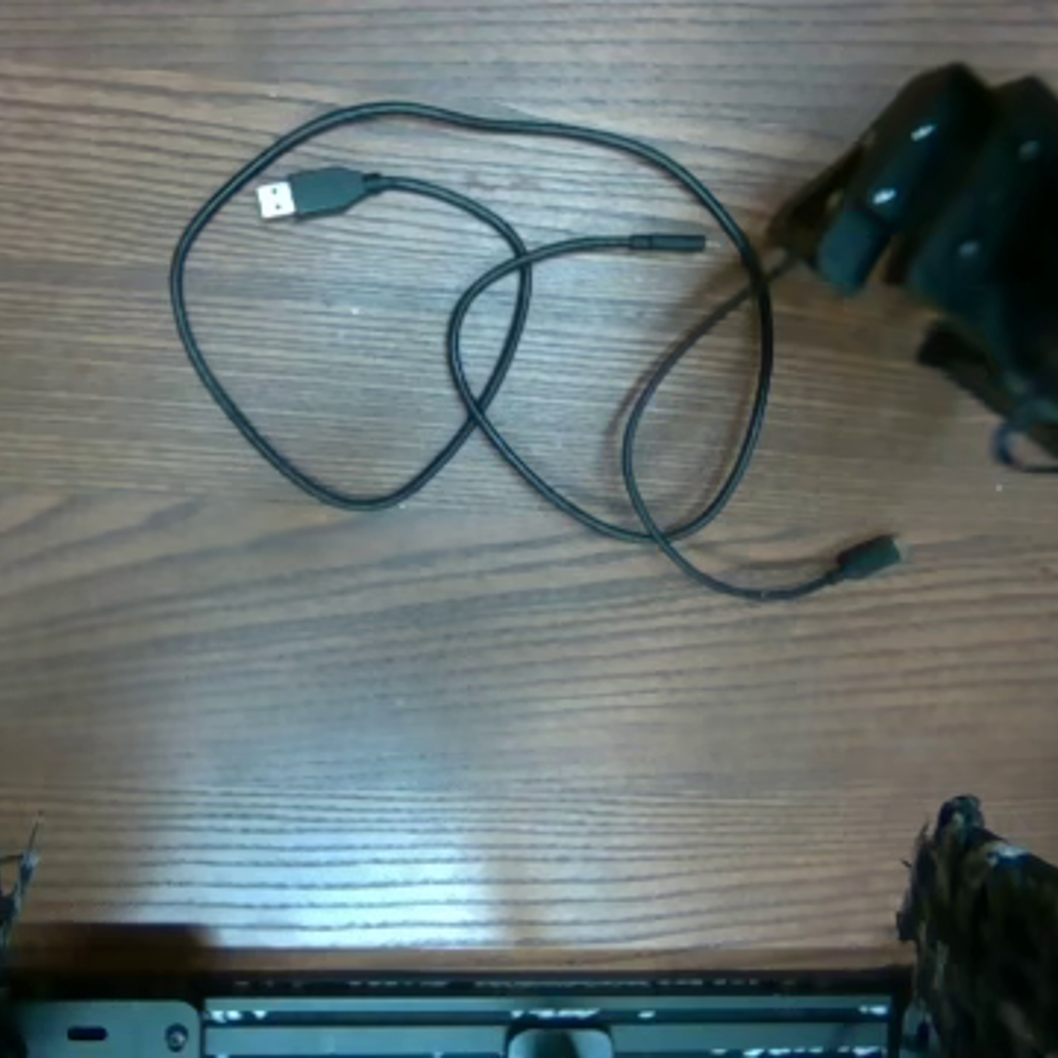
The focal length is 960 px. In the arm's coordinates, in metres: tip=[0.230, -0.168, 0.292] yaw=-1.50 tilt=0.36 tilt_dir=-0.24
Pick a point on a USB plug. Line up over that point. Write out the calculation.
USB plug: at (321, 192)
Going straight down, the gripper lands at: (384, 527)
Error right in the image ≈ -0.025 m
Error up in the image ≈ 0.130 m
Image right, in the arm's axes = (cos(yaw), sin(yaw)) = (cos(-1.50), sin(-1.50)) = (0.071, -0.997)
Image up, in the arm's axes = (-sin(yaw), cos(yaw)) = (0.997, 0.071)
Move = error right × image right + error up × image up = -0.025 × (0.071, -0.997) + 0.130 × (0.997, 0.071) = (0.128, 0.034) m
Target = tip + move = (0.230, -0.168) + (0.128, 0.034) = (0.358, -0.134) m
Distance to move = √(0.128² + 0.034²) = 0.132 m
Lined up before the move (within 0.02 m)? 0.132 ≥ 0.02, so no
